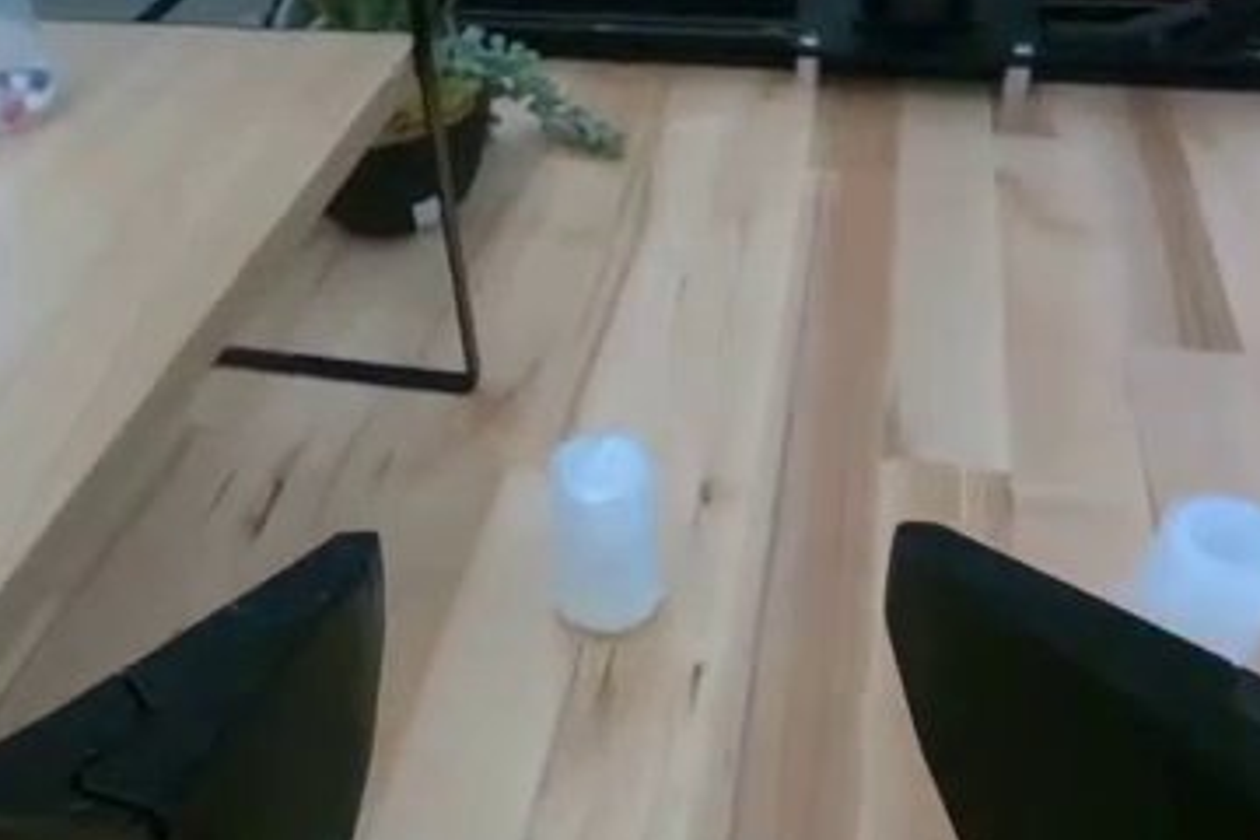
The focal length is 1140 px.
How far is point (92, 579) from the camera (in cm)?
39.7
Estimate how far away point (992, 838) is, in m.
0.087
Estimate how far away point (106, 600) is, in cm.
38.9
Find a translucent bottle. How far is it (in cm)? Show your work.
Pixel: (607, 537)
Edge pixels: (552, 535), (664, 531)
Apparent size = √((664 − 552)² + (535 − 531)²) = 112 px
Real size ≈ 3.5 cm
Depth = focal length × real size / apparent size = 1140 × 3.5 / 112 = 35.6 cm
